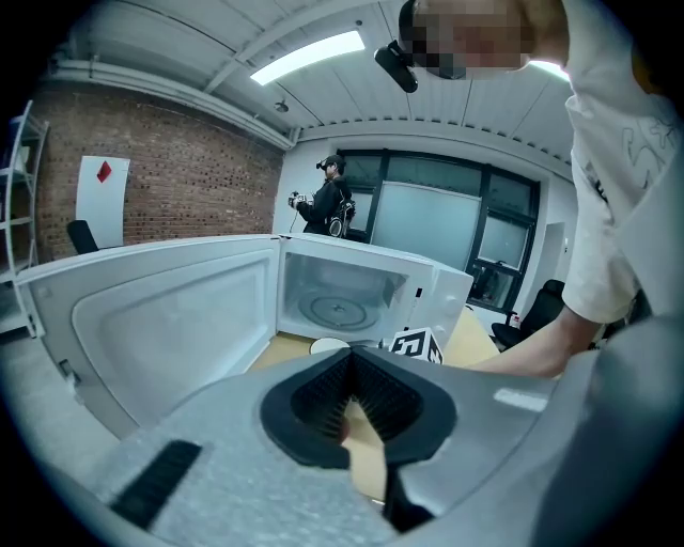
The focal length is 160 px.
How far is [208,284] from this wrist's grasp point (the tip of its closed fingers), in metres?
0.182

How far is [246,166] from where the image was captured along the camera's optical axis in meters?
2.256

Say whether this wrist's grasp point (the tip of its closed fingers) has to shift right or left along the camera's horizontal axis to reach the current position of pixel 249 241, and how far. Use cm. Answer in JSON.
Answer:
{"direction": "left", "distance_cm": 14.7}

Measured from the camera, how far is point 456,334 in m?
0.521

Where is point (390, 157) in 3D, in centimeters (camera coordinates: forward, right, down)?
(232.8, 75.8, -191.5)

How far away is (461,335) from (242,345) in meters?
0.694

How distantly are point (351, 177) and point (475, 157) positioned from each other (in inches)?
81.03

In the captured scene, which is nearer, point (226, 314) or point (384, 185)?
point (226, 314)

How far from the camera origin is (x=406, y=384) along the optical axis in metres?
0.062

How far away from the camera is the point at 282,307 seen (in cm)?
37.5

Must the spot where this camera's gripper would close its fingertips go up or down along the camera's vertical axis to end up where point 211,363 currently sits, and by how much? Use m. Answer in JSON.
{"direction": "down", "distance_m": 0.078}

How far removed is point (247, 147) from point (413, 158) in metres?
2.797

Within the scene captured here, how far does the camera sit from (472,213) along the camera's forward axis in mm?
1957

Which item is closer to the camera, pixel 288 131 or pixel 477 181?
pixel 477 181

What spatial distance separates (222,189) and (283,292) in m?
2.851

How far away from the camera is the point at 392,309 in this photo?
40.1 centimetres

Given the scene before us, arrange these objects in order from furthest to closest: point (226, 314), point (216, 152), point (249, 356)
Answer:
point (216, 152) → point (249, 356) → point (226, 314)

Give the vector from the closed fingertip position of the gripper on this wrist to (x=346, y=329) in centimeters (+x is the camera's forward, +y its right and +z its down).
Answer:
(29.9, -0.4, 9.9)

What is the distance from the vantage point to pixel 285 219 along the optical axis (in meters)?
3.069

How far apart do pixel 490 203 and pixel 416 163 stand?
4.258 ft

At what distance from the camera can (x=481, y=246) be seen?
199.9 centimetres

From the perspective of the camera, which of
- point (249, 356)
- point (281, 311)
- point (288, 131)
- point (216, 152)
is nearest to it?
point (249, 356)

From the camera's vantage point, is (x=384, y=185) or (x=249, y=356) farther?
(x=384, y=185)

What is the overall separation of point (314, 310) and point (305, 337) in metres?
0.091

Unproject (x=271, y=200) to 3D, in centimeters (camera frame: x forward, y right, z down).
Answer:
(300.2, -150.8, -147.1)

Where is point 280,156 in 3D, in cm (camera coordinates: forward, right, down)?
(277.7, -133.0, -237.0)

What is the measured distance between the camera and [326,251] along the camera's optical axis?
31.7cm
